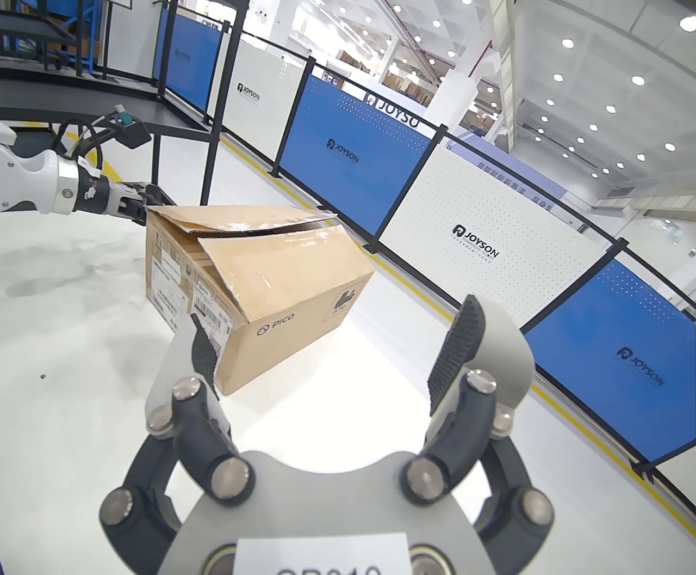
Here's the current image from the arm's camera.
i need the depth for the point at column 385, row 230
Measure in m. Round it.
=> 2.6 m
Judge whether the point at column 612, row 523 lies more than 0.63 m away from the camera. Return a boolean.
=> true
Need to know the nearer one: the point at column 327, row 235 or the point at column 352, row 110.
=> the point at column 327, row 235
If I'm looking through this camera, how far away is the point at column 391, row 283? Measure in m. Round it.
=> 2.2 m
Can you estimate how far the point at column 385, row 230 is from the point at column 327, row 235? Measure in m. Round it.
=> 2.2 m
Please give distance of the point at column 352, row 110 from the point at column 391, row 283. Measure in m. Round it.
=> 1.7 m
